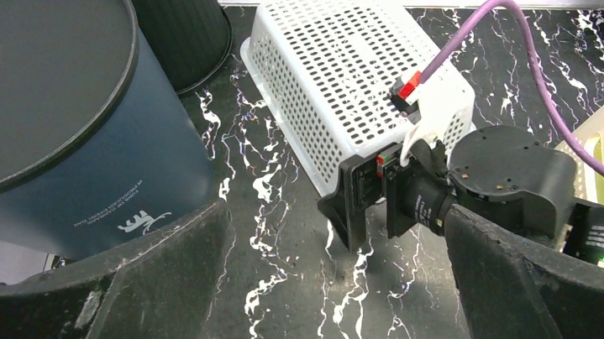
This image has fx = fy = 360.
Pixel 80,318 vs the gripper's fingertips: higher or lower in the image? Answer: lower
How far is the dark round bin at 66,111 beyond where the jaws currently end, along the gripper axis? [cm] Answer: about 10.8 centimetres
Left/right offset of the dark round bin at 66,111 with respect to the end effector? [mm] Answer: 191 millimetres left
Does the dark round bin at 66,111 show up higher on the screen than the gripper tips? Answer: yes
